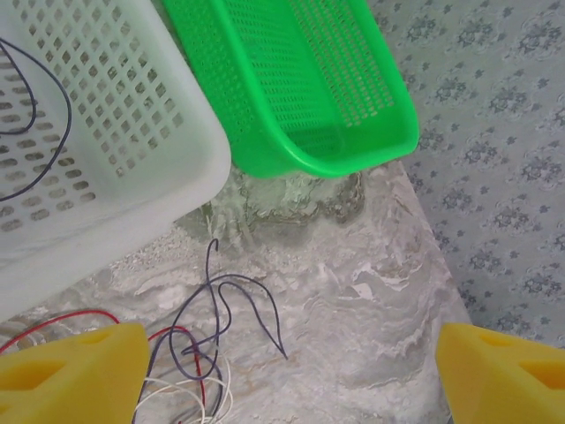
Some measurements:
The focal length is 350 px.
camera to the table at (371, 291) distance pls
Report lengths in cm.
I'd estimate 42.0 centimetres.
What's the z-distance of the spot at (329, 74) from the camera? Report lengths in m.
It's 0.472 metres away.
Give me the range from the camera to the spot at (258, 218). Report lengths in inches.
The spot at (258, 218) sits about 13.6 inches away.
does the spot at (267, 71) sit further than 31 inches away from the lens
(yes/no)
No.
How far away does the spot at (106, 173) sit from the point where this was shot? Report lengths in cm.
Close to 25.0 centimetres.
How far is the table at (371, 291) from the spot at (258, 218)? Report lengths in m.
My estimate is 0.176 metres.
